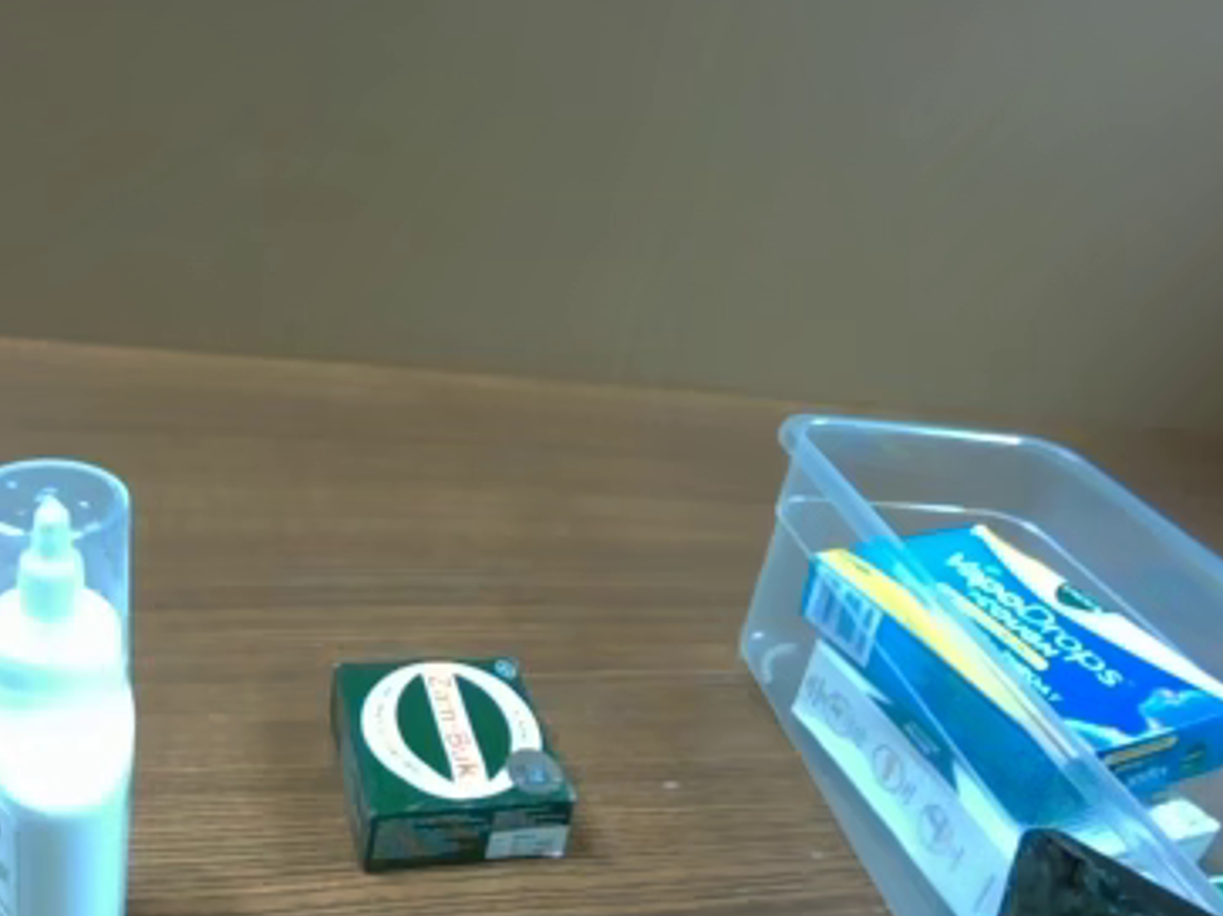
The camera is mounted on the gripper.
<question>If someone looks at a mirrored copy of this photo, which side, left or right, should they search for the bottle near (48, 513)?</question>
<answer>Right</answer>
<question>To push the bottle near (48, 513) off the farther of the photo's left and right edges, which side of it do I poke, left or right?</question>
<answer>Left</answer>
